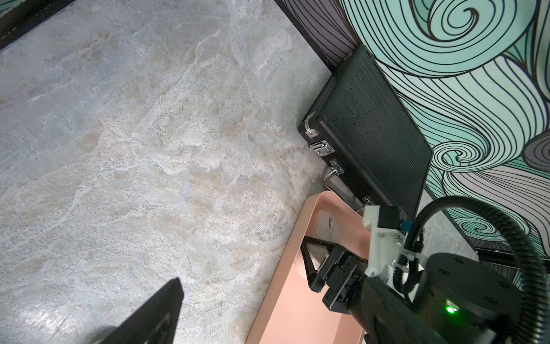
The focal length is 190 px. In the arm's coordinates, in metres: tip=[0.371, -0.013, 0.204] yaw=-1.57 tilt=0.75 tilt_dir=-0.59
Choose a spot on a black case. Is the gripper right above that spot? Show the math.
Black case: pixel (358, 125)
Spot straight below the gripper: (207, 233)
Offset right in the picture ≈ 0.237 m
Offset up in the picture ≈ 0.163 m
Picture right, in the arm's axes = (cos(yaw), sin(yaw)) = (cos(-1.57), sin(-1.57)) = (0.001, -1.000)
Picture up, in the arm's axes = (-sin(yaw), cos(yaw)) = (1.000, 0.001)
Move = offset right * picture right + offset up * picture up = 0.237 * (0.001, -1.000) + 0.163 * (1.000, 0.001) = (0.163, -0.237) m
New position = tip + move = (0.371, -0.013) + (0.163, -0.237) = (0.534, -0.250) m
Distance to move = sqrt(0.163^2 + (-0.237)^2) = 0.288 m
Lined up (within 0.02 m)? 0.288 >= 0.02, so no
